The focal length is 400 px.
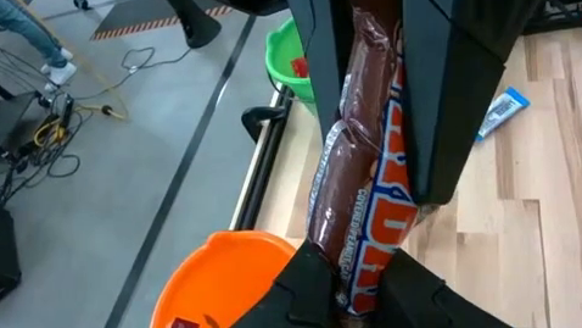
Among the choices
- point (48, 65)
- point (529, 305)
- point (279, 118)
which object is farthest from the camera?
point (48, 65)

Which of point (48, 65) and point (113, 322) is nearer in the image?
point (113, 322)

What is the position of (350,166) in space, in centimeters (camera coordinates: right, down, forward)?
(1.3, 0.1, 8.3)

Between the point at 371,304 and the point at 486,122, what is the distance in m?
0.492

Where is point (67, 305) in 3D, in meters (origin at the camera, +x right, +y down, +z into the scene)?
(-1.028, 0.653, 1.832)

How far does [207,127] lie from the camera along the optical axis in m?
2.189

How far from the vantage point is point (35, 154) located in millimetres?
2690

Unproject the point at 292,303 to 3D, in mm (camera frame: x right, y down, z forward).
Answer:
(0, 24, 66)

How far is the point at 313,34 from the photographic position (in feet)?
0.322

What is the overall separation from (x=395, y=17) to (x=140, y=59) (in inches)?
124.70

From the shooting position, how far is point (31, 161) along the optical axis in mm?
2665

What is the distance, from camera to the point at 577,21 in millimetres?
543

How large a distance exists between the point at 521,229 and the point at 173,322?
38.5cm

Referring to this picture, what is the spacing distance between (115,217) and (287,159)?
1720 mm

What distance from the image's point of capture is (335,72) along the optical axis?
3.66 inches

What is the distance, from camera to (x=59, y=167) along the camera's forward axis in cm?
253.5

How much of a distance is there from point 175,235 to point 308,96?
144.9 cm

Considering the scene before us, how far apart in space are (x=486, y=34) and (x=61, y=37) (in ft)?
14.383

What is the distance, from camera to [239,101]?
2.201 metres

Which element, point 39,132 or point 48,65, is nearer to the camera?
point 39,132

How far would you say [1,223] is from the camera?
2.256 metres

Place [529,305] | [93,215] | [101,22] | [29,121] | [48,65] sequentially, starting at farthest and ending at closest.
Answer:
[101,22] > [48,65] > [29,121] > [93,215] > [529,305]

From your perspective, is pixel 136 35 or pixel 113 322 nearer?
pixel 113 322
